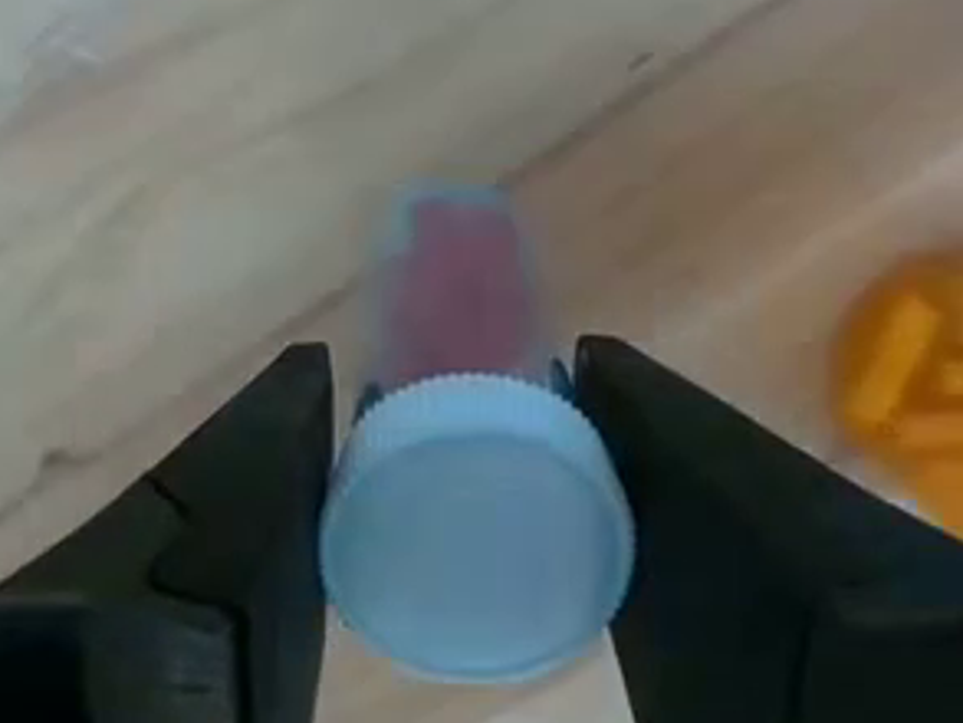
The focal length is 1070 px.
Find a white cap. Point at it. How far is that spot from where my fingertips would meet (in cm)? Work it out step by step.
Where the fingertips would meet: pixel (447, 395), depth ≈ 11.0 cm
White cap: pixel (474, 547), depth ≈ 8.1 cm
Forward = object depth - fingertip depth = 8.1 - 11.0 = -2.9 cm
Right of the fingertips ≈ -0.1 cm
Down from the fingertips ≈ 0.7 cm
Straight-line distance = √(forward² + right² + down²) = √((-2.9)² + (-0.1)² + 0.7²) = 3.0 cm
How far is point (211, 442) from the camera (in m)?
0.081
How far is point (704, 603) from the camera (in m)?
0.071
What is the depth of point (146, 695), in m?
0.043
